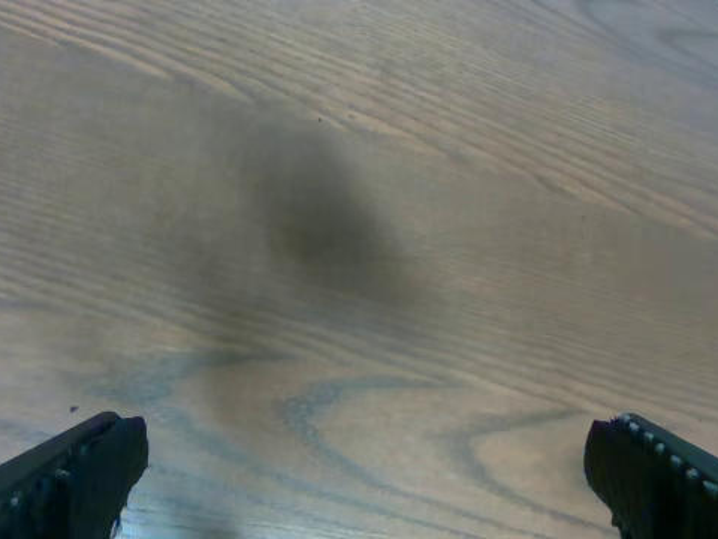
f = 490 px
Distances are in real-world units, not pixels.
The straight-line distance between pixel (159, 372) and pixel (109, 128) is 17.2 cm.
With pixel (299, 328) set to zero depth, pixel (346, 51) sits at 8.5 cm.
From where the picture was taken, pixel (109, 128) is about 33.5 cm away.
